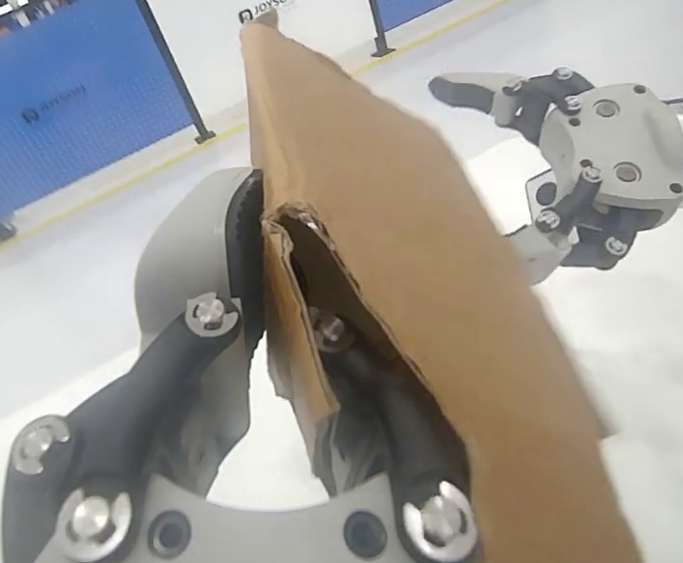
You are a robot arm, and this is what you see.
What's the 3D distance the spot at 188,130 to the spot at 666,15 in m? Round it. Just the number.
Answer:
2.9
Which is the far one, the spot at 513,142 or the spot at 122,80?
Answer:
spot at 122,80
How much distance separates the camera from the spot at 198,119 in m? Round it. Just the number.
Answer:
3.0
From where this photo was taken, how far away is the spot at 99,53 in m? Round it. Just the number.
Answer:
2.5
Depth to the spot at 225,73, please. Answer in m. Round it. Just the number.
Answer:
2.9
